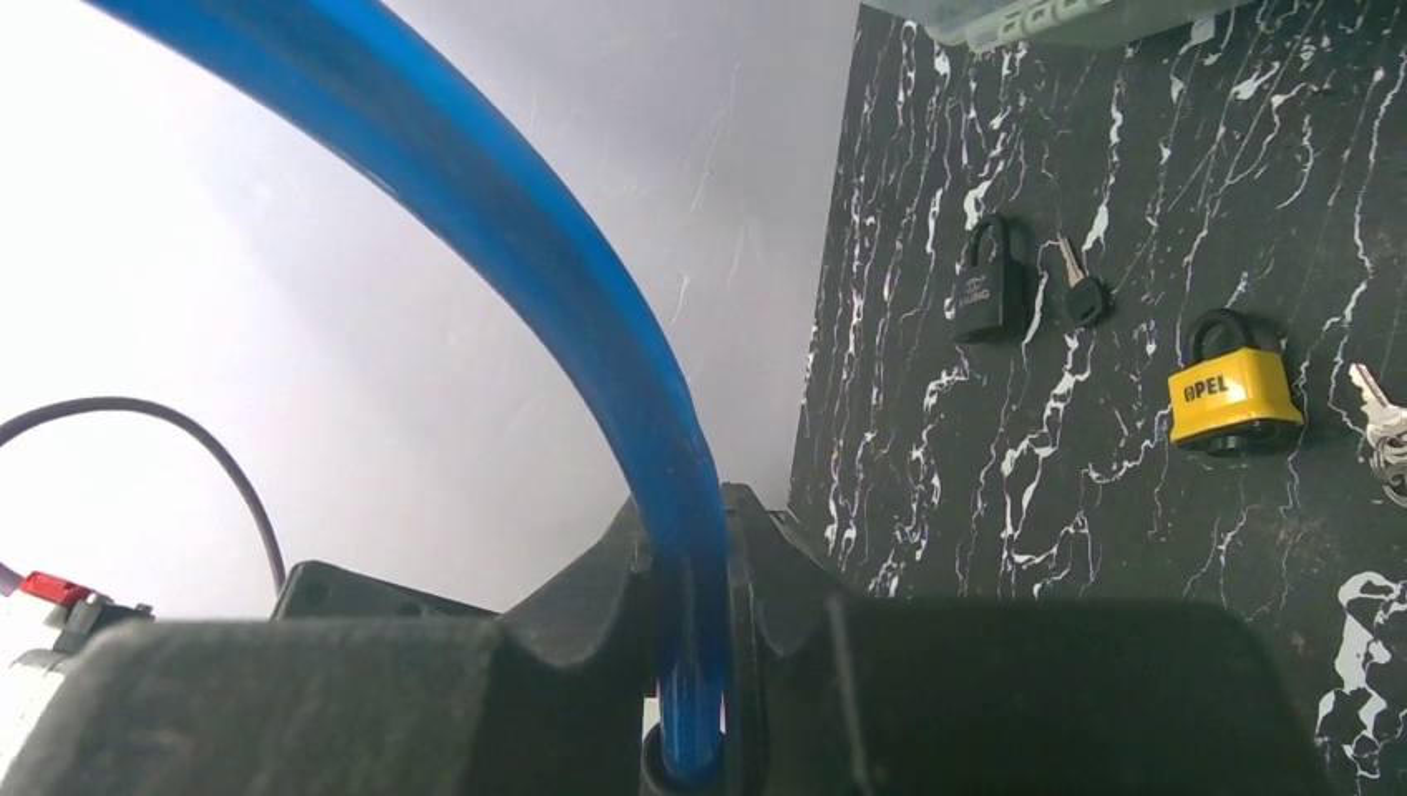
Measured from the camera, the black padlock at pixel (989, 294) is 483 millimetres away.
The camera sees the yellow padlock at pixel (1238, 418) at a depth of 311 millimetres.
The estimated depth of the small black-headed key from the camera is 426 millimetres.
At full length, the yellow padlock at pixel (1238, 418) measures close to 67 millimetres.
